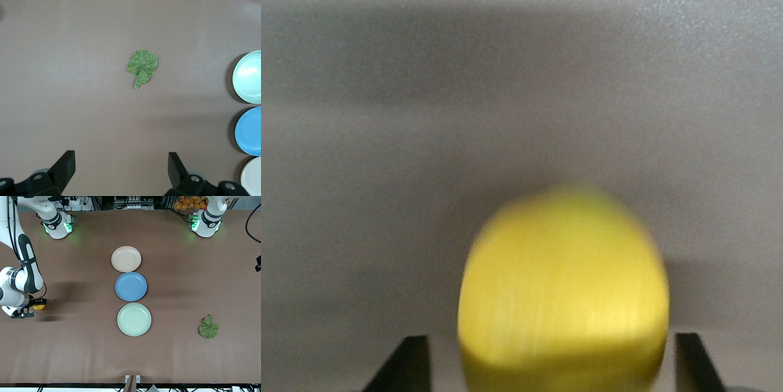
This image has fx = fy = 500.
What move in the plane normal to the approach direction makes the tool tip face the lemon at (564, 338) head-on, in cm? right by 0.5cm, up by 2.2cm
